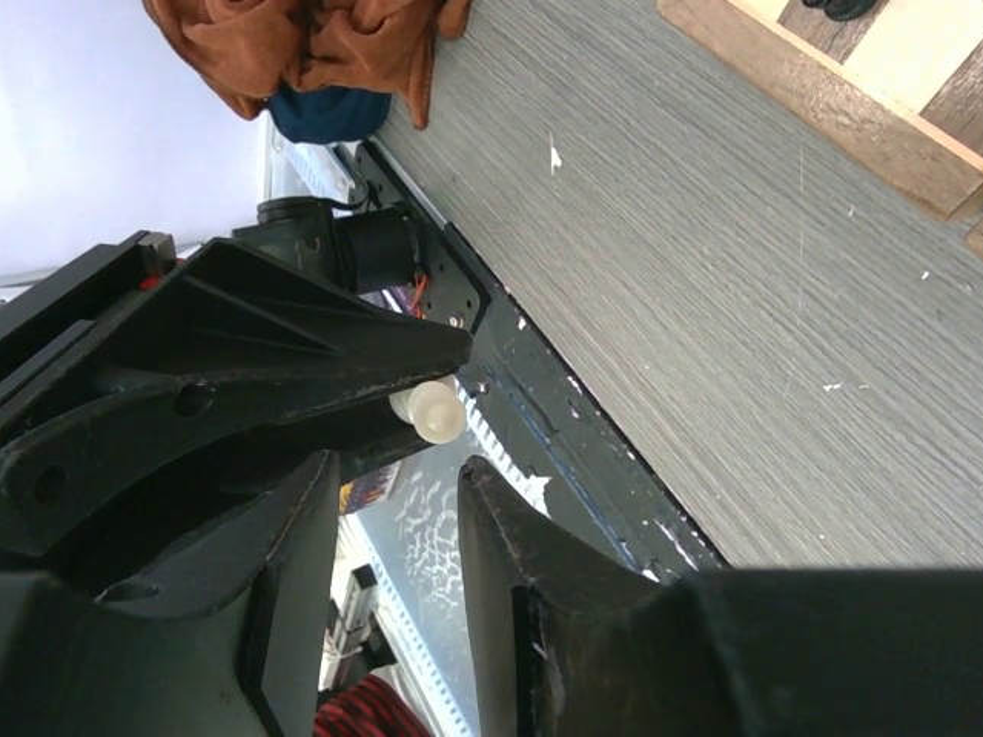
Q: If the hand keeps moving straight where it points, how far until the fingertips are level with the orange cloth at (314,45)? Use inches.
A: 15.1 inches more.
Q: Looking down from my wrist, is the wooden chessboard at (925,83) off to my left?
A: no
Q: How far left or right of the fingertips is the orange cloth? Use inches.
A: Should be 2.4 inches to the left.
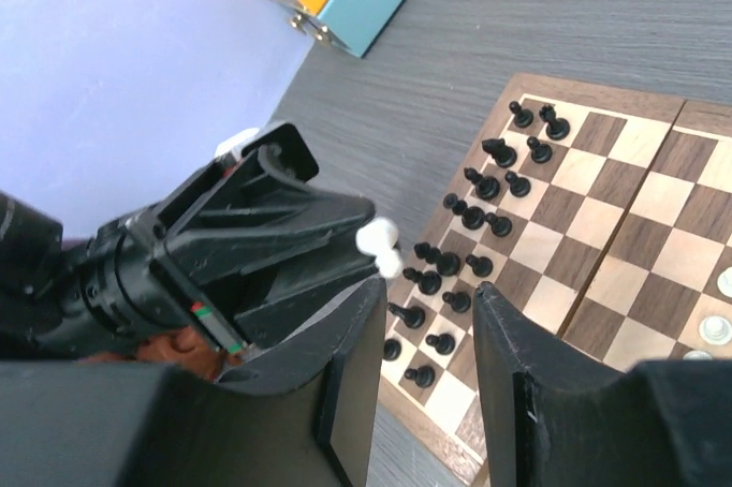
Q: If the hand keeps moving straight where it points, how far until the fingertips are level with the board at (566,218)? Use inches.
A: 5.2 inches more.
Q: Looking down from my wrist, is the wooden chessboard at (619,246) off to my left?
A: no
Q: How far left or right of the fingertips is the board at (566,218)? Use inches.
A: Should be 3.7 inches to the right.
